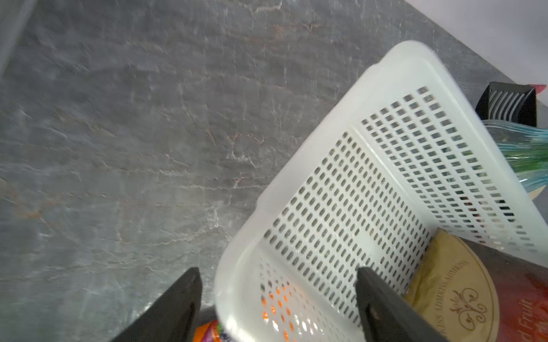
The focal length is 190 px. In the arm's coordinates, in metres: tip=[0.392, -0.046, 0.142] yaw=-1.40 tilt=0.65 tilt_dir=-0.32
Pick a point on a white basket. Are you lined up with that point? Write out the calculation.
White basket: pixel (398, 169)
Going straight down, the gripper lands at: (237, 226)
Error right in the image ≈ 0.194 m
Error up in the image ≈ 0.062 m
Image right, in the arm's axes = (cos(yaw), sin(yaw)) = (cos(-1.40), sin(-1.40)) = (0.170, -0.985)
Image up, in the arm's axes = (-sin(yaw), cos(yaw)) = (0.985, 0.170)
Move = error right × image right + error up × image up = 0.194 × (0.170, -0.985) + 0.062 × (0.985, 0.170) = (0.094, -0.181) m
Goal = tip + move = (0.392, -0.046) + (0.094, -0.181) = (0.486, -0.227) m
Length of the move = √(0.094² + (-0.181)²) = 0.204 m
Lined up (within 0.02 m)? 0.204 ≥ 0.02, so no
